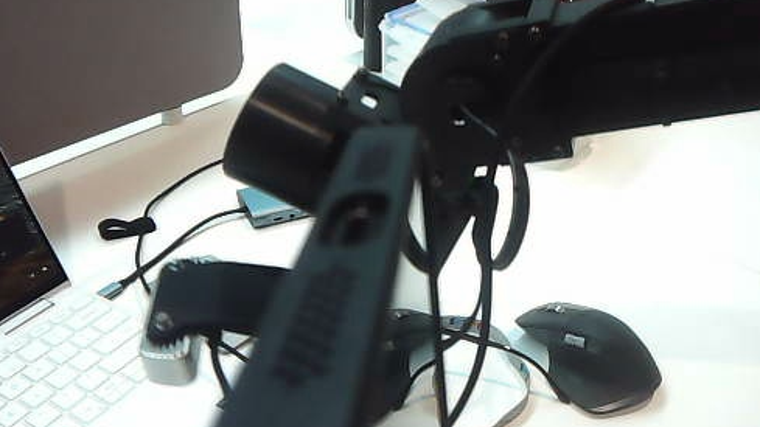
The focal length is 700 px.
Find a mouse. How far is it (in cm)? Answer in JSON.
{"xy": [592, 354], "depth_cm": 53.6}
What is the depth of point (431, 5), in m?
0.884
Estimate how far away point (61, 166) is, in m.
0.721
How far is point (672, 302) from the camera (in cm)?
65.7
